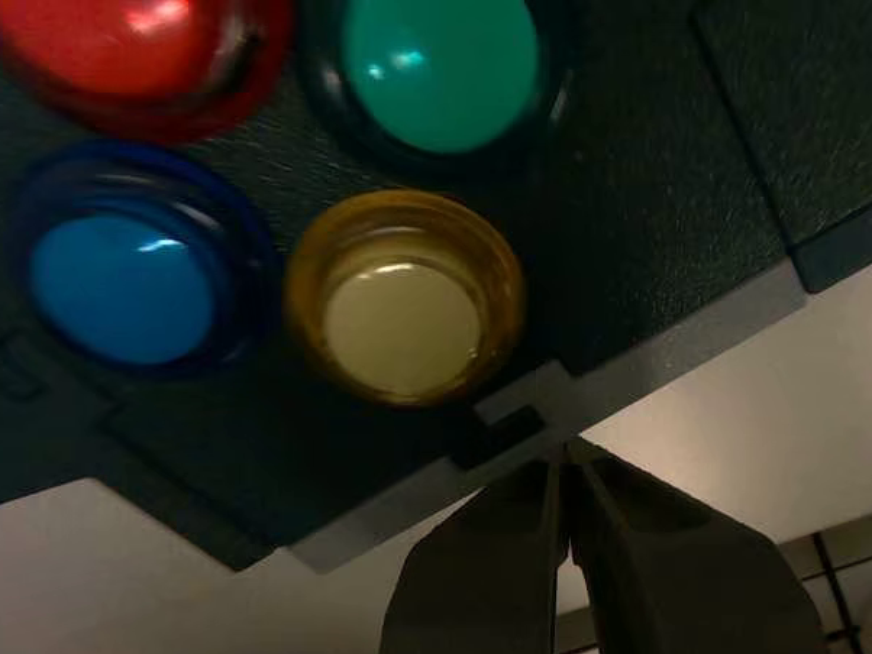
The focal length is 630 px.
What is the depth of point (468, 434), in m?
0.103
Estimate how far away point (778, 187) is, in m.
0.086
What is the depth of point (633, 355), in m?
0.099
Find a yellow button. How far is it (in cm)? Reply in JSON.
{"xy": [404, 311], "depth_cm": 8.1}
